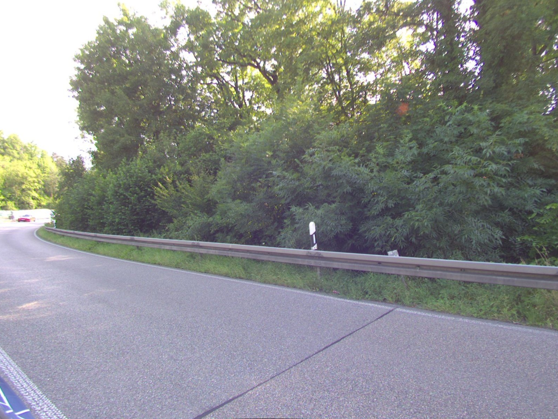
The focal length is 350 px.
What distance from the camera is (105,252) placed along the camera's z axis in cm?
1355

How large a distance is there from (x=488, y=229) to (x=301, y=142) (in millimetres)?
5721

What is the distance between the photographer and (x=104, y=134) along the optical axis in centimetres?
2748

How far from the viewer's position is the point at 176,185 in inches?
645

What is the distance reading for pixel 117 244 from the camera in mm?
13347

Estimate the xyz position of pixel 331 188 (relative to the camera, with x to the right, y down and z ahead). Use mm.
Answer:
(1310, -513, 8828)

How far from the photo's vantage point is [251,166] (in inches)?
463

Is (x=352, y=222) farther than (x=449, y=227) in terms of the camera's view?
Yes

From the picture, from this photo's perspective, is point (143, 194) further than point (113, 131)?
No

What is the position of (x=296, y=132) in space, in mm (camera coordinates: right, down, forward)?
(548, -2310, 10741)

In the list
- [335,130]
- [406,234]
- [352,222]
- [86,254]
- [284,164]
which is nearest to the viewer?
[406,234]

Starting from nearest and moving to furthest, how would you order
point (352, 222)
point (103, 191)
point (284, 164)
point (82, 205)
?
point (352, 222)
point (284, 164)
point (103, 191)
point (82, 205)

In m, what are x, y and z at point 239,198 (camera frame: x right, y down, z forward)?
(-1.38, -0.37, 12.13)

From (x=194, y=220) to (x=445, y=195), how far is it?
990 centimetres

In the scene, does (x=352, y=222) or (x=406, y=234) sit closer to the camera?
(x=406, y=234)

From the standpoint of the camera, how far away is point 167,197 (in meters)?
15.4

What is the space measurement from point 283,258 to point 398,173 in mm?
3364

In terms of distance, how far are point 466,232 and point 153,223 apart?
49.4 feet

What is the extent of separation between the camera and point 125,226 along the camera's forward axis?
1739cm

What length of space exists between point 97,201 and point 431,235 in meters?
18.5

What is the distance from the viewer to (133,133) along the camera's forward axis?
26512 millimetres

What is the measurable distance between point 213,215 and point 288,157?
6.24 metres

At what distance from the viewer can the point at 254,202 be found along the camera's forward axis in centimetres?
1086
